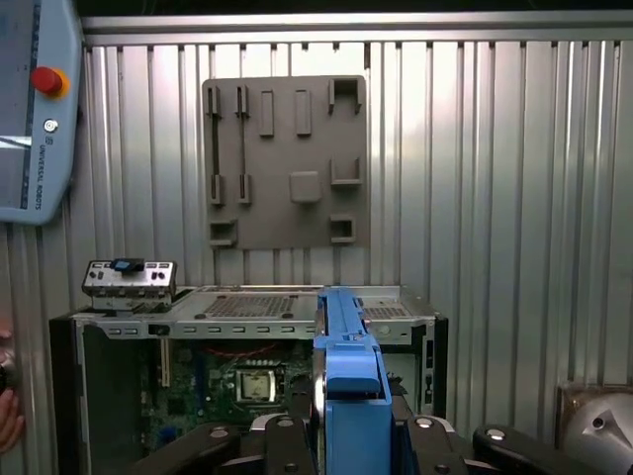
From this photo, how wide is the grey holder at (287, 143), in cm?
20.1 centimeters

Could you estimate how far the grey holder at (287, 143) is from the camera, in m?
0.495 meters

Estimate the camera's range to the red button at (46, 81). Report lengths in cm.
44.7 centimeters

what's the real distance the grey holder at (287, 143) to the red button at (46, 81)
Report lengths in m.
0.286 meters

